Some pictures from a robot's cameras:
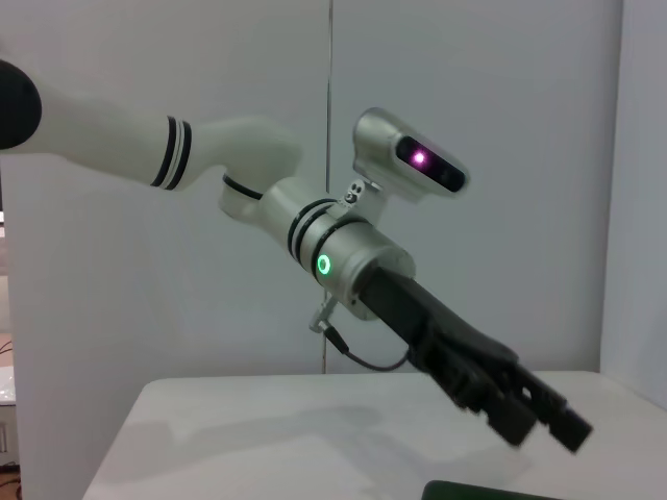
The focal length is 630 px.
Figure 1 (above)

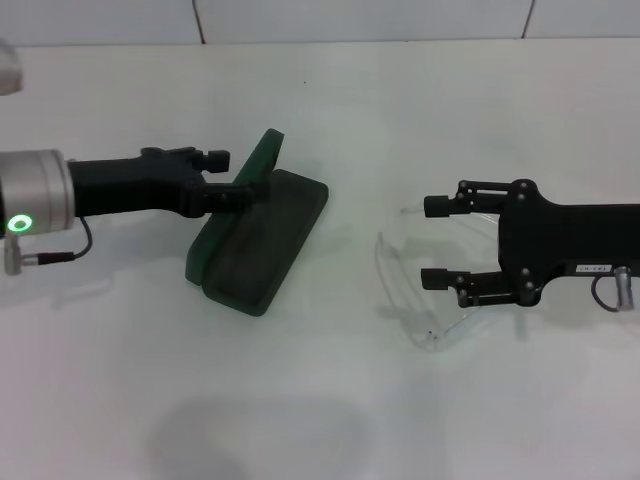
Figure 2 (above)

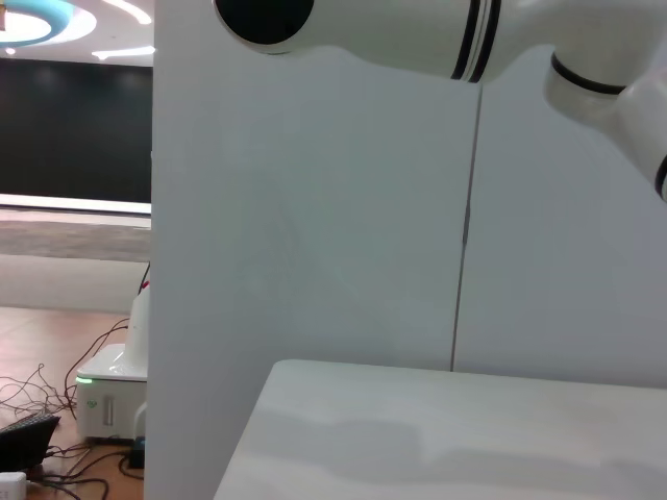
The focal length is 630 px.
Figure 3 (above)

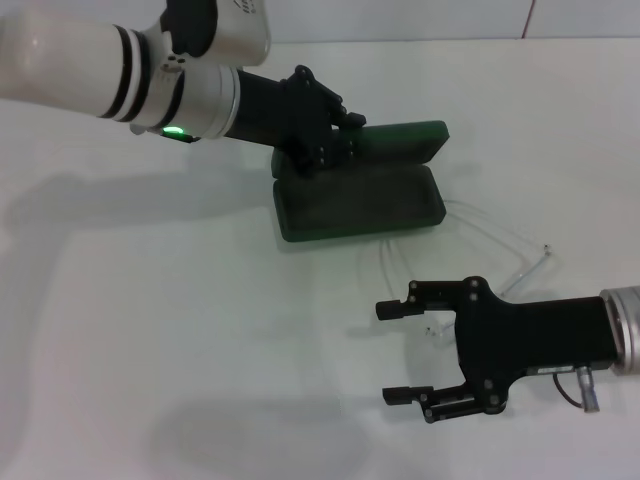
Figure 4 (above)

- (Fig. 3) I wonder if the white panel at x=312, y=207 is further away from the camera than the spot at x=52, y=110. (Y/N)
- N.
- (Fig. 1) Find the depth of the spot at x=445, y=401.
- 73.2 centimeters.
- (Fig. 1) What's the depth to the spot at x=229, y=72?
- 72.1 centimeters.
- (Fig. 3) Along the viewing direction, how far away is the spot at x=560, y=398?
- 71.1 centimeters.
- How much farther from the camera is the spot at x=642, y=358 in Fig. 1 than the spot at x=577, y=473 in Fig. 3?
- 22.9 centimeters.
